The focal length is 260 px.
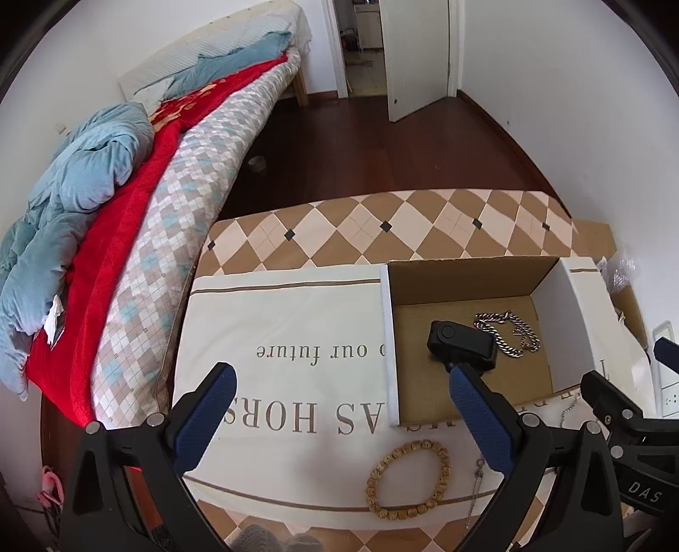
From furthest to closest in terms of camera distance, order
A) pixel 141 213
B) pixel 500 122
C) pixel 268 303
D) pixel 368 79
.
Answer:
pixel 368 79 → pixel 500 122 → pixel 141 213 → pixel 268 303

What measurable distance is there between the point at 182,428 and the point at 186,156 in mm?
619

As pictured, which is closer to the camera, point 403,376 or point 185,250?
point 403,376

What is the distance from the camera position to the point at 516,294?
239 mm

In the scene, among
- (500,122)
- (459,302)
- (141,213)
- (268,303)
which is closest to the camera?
(459,302)

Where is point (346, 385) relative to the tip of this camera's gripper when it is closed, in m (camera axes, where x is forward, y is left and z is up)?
(0.096, -0.005, -0.054)

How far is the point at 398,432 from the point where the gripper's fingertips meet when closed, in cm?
12.4

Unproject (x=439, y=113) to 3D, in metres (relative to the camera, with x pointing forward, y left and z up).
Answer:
(1.361, -0.651, 1.163)

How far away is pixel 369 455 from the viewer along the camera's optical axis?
0.628 feet

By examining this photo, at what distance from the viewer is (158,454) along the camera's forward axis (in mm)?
47

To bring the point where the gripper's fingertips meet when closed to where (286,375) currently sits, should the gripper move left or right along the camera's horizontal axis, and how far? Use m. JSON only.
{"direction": "left", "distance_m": 0.053}

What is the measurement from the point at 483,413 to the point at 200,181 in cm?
56.7

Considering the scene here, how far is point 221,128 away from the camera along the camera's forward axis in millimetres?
549

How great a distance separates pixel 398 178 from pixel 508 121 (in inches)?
33.57

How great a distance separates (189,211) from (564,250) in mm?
611

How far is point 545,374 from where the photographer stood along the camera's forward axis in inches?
7.69

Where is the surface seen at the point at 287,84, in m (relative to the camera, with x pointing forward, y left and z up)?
(0.974, 0.271, 1.006)

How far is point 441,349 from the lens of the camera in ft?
0.638

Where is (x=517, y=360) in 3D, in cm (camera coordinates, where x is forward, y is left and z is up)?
(21.0, -17.5, -7.2)

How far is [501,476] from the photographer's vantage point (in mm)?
158

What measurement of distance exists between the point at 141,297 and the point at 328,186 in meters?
0.911

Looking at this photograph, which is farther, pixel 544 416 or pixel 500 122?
pixel 500 122

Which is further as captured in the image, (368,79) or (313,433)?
(368,79)

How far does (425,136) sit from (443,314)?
4.382 ft

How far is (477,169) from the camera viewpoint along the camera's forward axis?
103.1 cm

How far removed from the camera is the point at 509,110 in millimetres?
968

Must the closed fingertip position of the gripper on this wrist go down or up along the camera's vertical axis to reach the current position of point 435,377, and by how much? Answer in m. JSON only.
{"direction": "down", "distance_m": 0.047}
